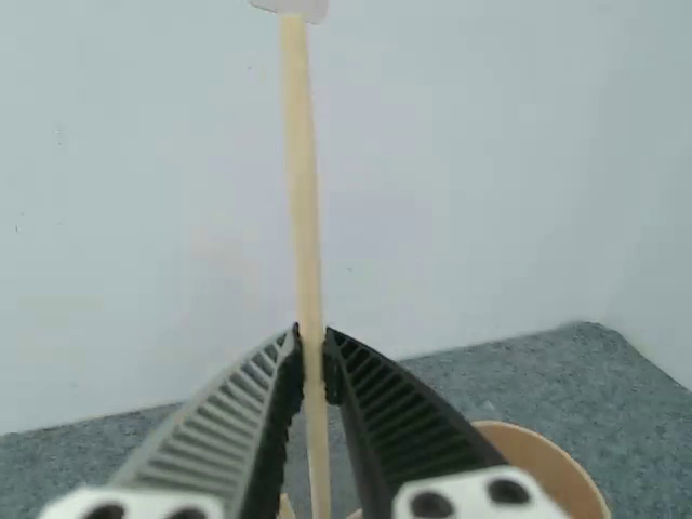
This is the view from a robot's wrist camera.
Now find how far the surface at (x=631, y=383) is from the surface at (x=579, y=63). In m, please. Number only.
0.396

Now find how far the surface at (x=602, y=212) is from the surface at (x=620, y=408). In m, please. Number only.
0.231

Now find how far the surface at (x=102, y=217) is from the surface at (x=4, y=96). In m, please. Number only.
0.094

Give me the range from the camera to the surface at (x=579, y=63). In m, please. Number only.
0.463

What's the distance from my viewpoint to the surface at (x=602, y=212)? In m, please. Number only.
0.593

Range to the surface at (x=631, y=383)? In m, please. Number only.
0.612

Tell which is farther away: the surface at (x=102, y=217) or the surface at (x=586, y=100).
surface at (x=586, y=100)

